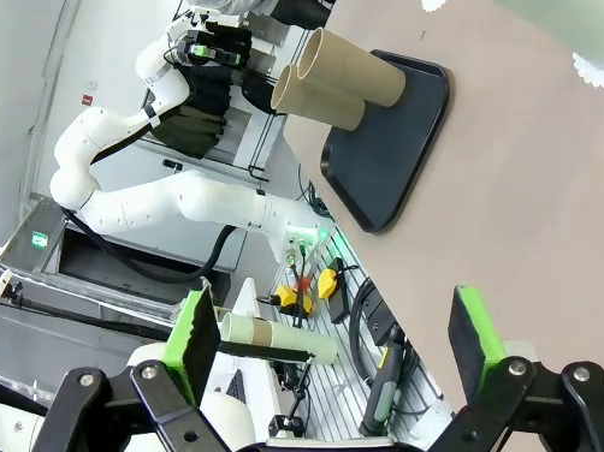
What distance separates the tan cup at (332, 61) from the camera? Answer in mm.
Roughly 622 mm.

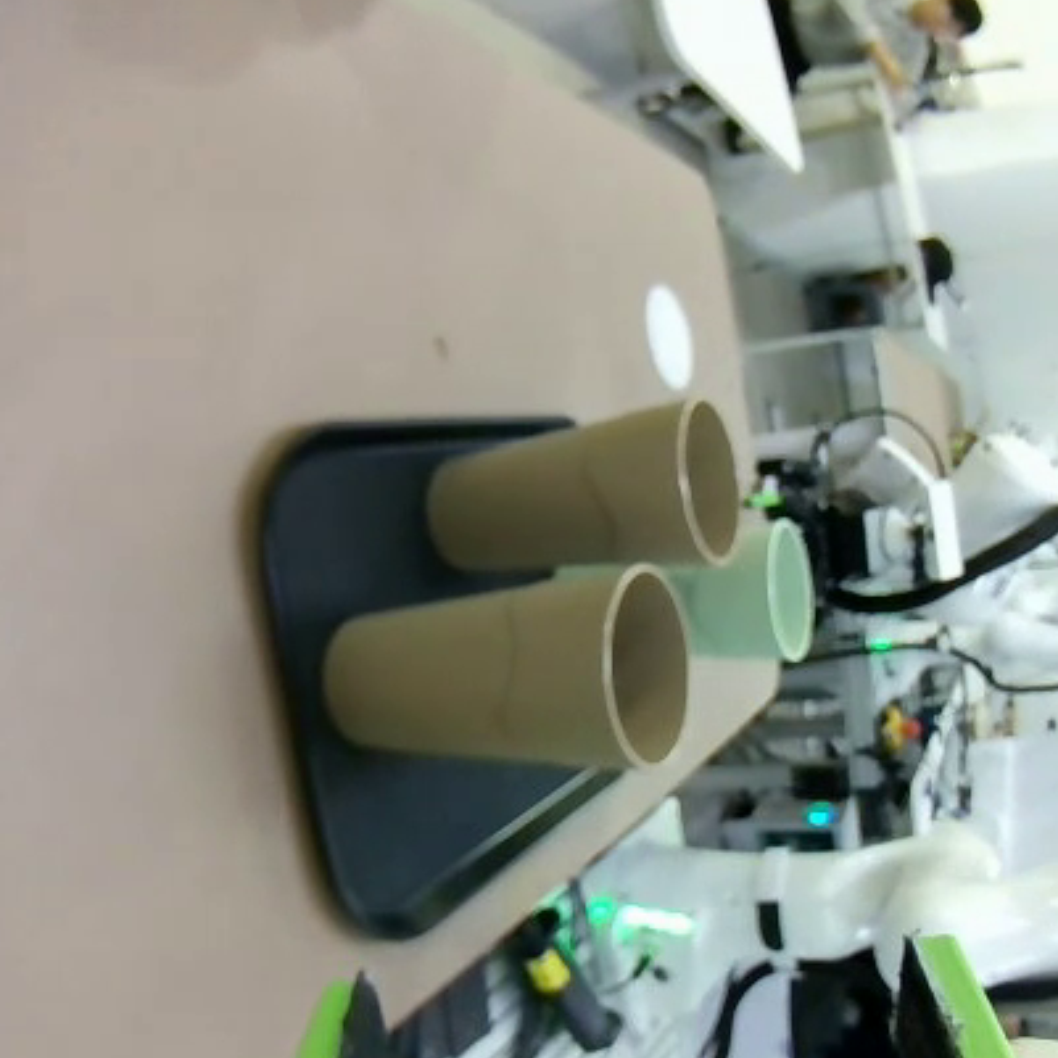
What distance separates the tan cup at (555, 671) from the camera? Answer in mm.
Roughly 372 mm.

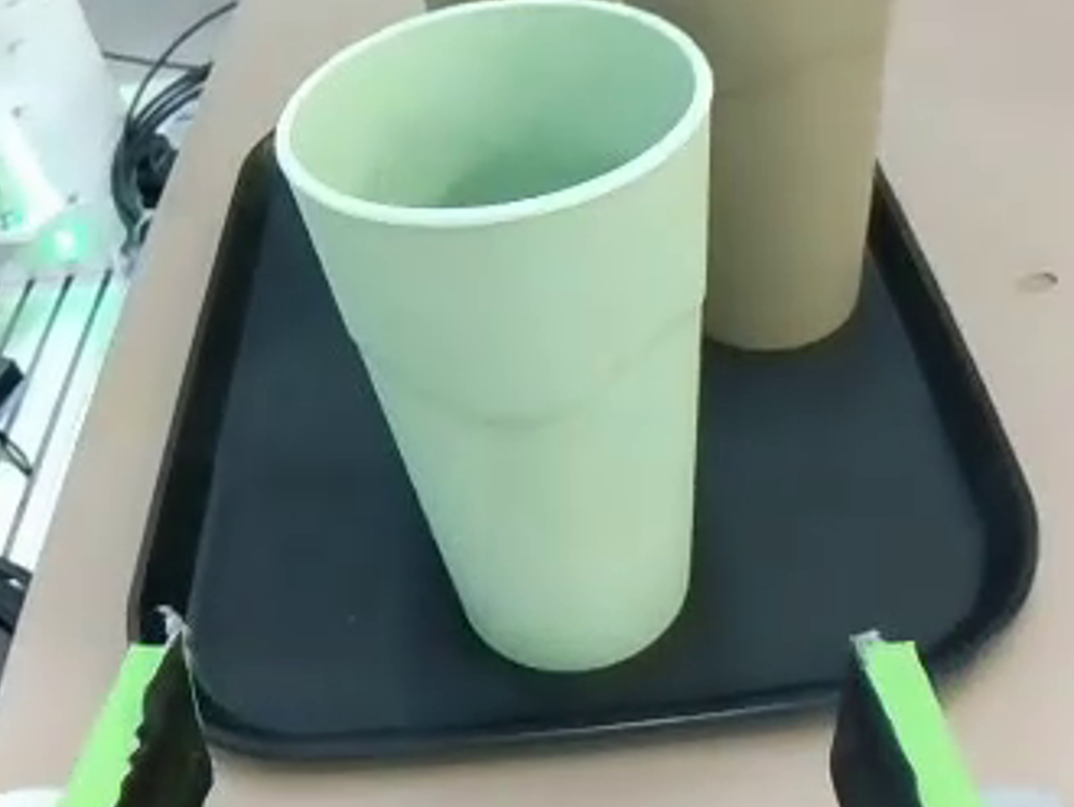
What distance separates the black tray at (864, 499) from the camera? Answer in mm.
Roughly 339 mm.

